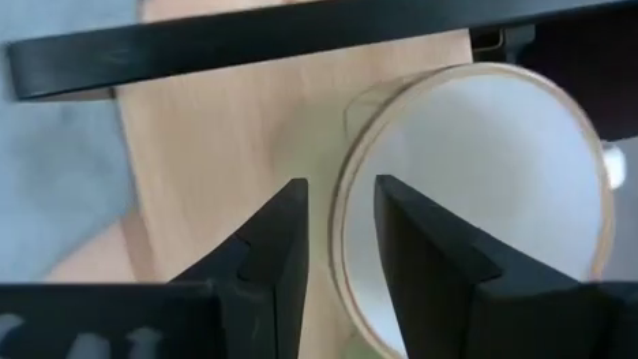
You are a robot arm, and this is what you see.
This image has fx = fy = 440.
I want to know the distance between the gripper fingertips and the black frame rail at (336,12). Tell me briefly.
The black frame rail at (336,12) lies roughly 1.7 inches from the fingertips.
